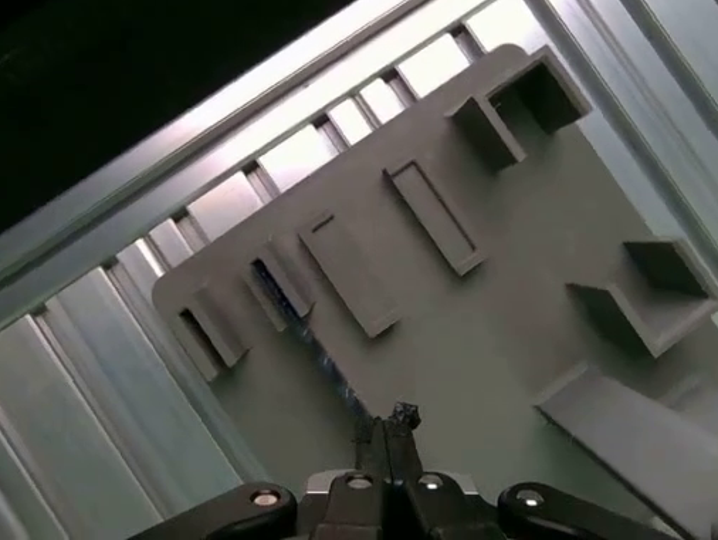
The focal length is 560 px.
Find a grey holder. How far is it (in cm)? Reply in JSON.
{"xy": [661, 294], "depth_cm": 24.8}
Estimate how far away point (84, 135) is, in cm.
103.8
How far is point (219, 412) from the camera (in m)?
0.257
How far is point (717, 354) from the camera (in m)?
0.258
